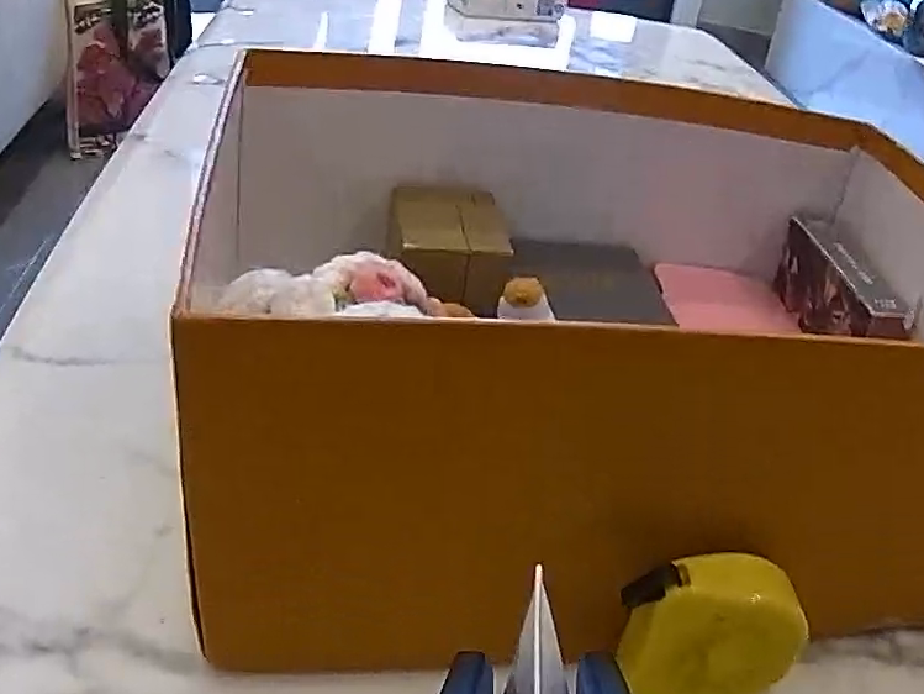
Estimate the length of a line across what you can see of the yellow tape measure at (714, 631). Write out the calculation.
True span ≈ 5.4 cm
Edges: (622, 631), (808, 631)
Apparent span = 808 - 622 = 186 px
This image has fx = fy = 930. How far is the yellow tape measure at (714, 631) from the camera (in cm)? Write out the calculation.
Distance from the camera = focal length * true span / apparent span = 930 * 5.4 / 186 = 27.0 cm
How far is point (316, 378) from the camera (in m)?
0.204
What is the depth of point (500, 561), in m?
0.253
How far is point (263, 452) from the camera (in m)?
0.214
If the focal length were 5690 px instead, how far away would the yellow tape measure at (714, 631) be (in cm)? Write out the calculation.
Distance from the camera = focal length * true span / apparent span = 5690 * 5.4 / 186 = 165.2 cm
